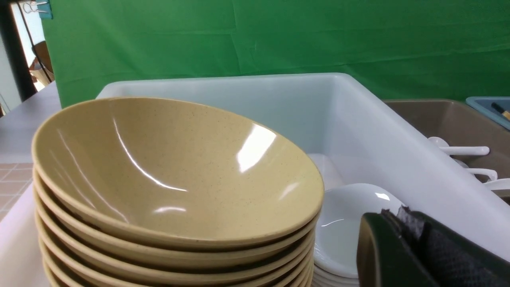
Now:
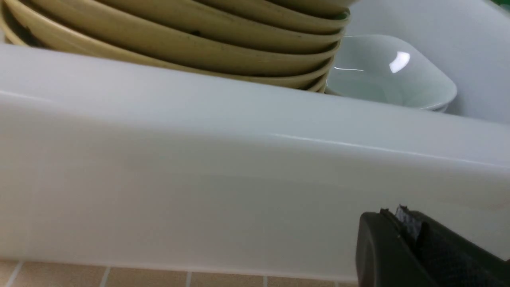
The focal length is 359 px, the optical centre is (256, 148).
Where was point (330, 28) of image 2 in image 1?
[295, 255]
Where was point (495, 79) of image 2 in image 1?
[454, 224]
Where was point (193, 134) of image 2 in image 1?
out of view
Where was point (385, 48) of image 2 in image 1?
[361, 193]
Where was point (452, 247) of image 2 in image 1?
on the gripper
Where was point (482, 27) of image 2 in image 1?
[433, 175]
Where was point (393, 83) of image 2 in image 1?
hidden
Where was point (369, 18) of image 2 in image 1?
[348, 151]
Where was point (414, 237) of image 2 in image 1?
on the gripper
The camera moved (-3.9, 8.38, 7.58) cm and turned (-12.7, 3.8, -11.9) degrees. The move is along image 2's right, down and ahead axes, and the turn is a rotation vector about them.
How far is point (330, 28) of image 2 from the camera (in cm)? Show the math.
Match in image 1: (295, 255)
Lens distortion: small
Corrected for the turn = (295, 255) rotated by (12.7, -3.8, 11.9) degrees = (256, 176)
Disparity in y = 176 - 28 = 148 px
Pixels from centre = 176 - 148 = 28 px
Depth = (focal length * move down - pixels from centre * move ahead) / disparity = (359 * 8.38 - 28 * 7.58) / 148 = (3008.42 - 212.24) / 148 = 2796.18 / 148 = 18.9 cm
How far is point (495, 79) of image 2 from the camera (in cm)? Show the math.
Match in image 1: (454, 224)
Lens distortion: small
Corrected for the turn = (454, 224) rotated by (12.7, -3.8, 11.9) degrees = (408, 177)
Disparity in y = 177 - 79 = 98 px
Pixels from centre = 177 - 148 = 29 px
Depth = (focal length * move down - pixels from centre * move ahead) / disparity = (359 * 8.38 - 29 * 7.58) / 98 = (3008.42 - 219.82) / 98 = 2788.6 / 98 = 28.5 cm
